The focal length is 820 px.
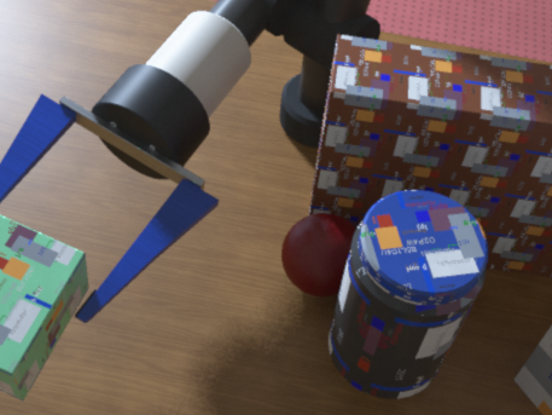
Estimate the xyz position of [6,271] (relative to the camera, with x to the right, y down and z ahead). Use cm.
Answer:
(-16.7, 4.0, 51.2)

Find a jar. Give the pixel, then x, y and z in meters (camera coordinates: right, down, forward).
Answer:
[406, 292], at (0.080, 0.052, 0.506)

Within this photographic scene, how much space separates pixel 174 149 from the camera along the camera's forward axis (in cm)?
58.3

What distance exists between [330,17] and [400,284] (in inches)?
10.31

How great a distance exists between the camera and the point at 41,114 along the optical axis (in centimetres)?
59.8

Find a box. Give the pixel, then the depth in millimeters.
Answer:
[522, 149], 579 millimeters

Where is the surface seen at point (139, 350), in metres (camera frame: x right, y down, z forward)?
(-0.105, 0.109, 0.634)

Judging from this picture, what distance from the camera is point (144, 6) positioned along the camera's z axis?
0.870 m

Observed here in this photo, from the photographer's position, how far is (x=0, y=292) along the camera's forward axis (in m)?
0.505

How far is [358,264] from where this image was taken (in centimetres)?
53.3

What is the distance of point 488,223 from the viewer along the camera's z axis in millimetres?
650

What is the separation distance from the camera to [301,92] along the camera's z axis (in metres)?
0.746

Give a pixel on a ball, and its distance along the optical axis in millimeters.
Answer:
(318, 253), 625 millimeters

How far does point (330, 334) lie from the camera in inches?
24.93
